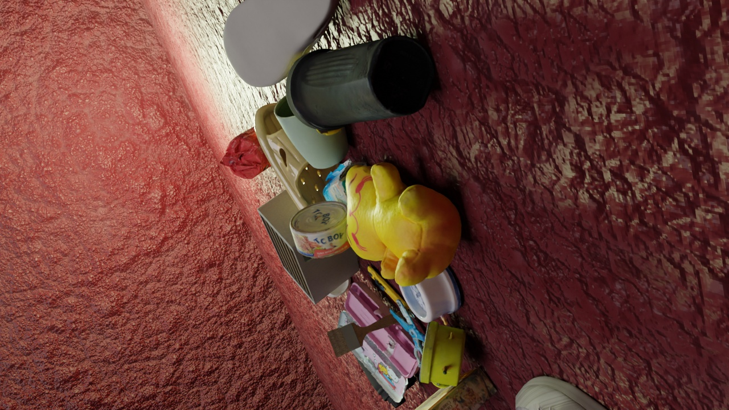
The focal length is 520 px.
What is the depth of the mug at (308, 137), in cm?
76.5
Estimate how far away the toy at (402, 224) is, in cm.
62.0
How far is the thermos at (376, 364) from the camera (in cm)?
107.5
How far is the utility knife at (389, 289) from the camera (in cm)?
92.6
